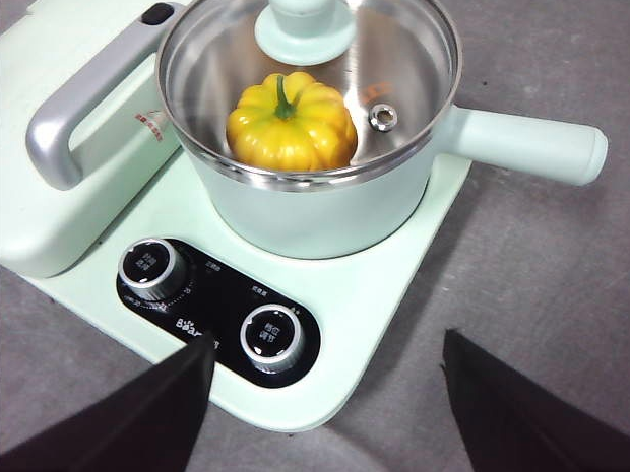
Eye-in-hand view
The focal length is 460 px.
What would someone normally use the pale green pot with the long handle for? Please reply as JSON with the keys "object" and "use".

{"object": "pot", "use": "cooking or heating food"}

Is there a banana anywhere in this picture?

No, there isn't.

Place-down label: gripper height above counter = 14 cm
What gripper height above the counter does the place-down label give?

The label gives a gripper height of 14 cm above the counter.

From where this photo was taken, how far away is the lid near (310, 56)? (in inches)

8.5 inches

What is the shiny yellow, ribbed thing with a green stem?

It is a small yellow pumpkin.

